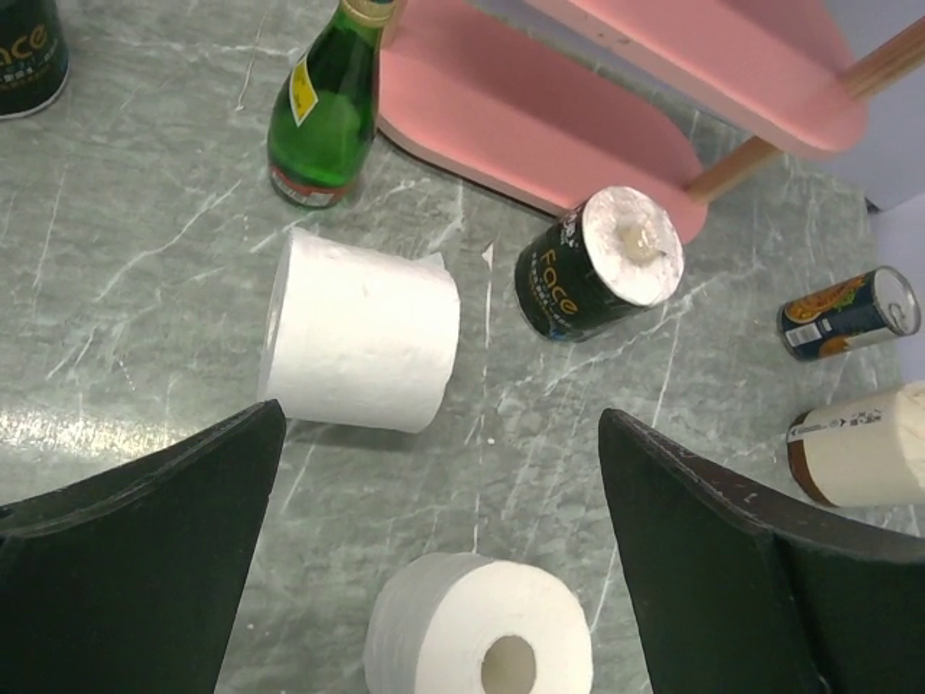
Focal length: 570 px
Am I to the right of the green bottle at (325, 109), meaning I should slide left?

yep

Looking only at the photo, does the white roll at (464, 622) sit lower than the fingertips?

Yep.

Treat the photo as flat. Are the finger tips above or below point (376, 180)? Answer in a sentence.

In the photo, the finger tips are below point (376, 180).

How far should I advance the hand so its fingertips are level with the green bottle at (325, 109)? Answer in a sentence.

The remaining forward travel before the fingers are even with the green bottle at (325, 109) is 24.6 cm.

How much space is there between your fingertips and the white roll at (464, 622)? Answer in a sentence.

The straight-line distance between the gripper tips and the white roll at (464, 622) is 19.6 cm.

